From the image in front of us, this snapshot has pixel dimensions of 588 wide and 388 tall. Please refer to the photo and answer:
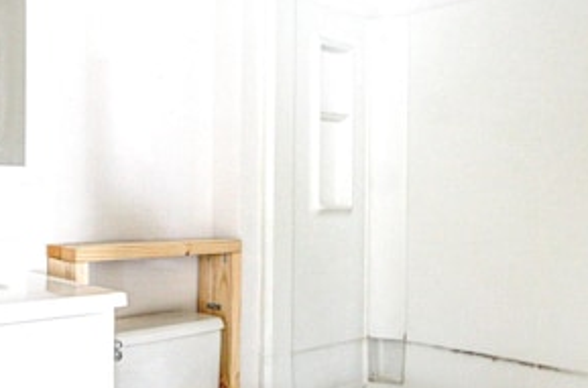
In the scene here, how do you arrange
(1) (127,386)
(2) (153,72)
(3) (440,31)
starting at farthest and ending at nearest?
(3) (440,31)
(2) (153,72)
(1) (127,386)

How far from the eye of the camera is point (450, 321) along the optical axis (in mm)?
2458

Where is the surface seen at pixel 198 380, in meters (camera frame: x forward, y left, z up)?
(1.91, 0.33, -0.63)

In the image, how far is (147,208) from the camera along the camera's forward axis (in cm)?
203

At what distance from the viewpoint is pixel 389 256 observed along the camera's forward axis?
2623mm

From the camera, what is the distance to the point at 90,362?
132 cm

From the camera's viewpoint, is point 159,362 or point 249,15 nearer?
point 159,362

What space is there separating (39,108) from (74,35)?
284mm

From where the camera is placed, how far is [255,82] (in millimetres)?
2136

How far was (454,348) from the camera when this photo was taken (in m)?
2.45

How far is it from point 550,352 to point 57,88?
77.2 inches

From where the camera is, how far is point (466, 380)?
2.41 meters

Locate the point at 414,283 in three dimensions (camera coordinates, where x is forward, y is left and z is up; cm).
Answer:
(256, -49, -38)

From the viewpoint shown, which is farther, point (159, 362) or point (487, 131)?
point (487, 131)

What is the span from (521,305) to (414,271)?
17.1 inches

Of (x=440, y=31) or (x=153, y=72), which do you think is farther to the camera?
(x=440, y=31)

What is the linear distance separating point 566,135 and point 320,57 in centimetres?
95

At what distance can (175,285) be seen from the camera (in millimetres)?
2111

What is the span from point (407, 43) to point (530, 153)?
0.71 metres

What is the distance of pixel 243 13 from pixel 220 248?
89 centimetres

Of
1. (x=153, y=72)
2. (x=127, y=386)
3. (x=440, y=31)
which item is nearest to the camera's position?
(x=127, y=386)

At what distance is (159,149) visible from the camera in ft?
6.82

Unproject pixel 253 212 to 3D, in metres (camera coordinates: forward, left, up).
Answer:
(2.14, 0.16, -0.07)
